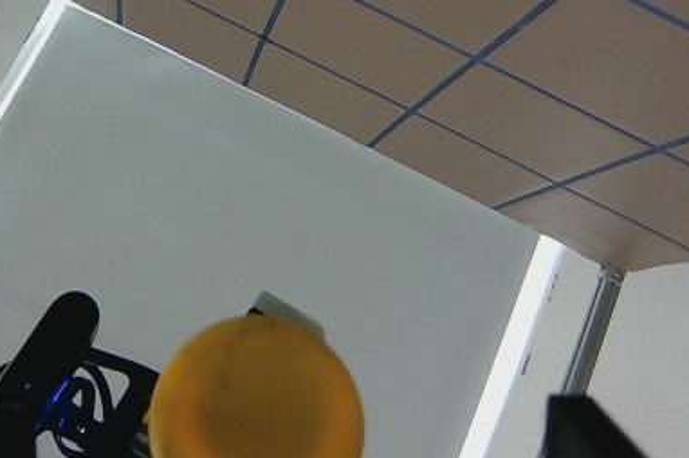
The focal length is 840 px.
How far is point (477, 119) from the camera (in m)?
1.153
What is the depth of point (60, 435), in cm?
33.4
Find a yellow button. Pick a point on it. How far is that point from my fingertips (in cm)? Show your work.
Where the fingertips would meet: pixel (285, 417), depth ≈ 16.0 cm
Yellow button: pixel (258, 413), depth ≈ 20.1 cm
Ahead = object depth - fingertip depth = 20.1 - 16.0 = 4.1 cm
Right of the fingertips ≈ -0.3 cm
Down from the fingertips ≈ 1.4 cm
Total distance = √(ahead² + right² + down²) = √(4.1² + (-0.3)² + 1.4²) = 4.3 cm
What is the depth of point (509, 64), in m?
0.972
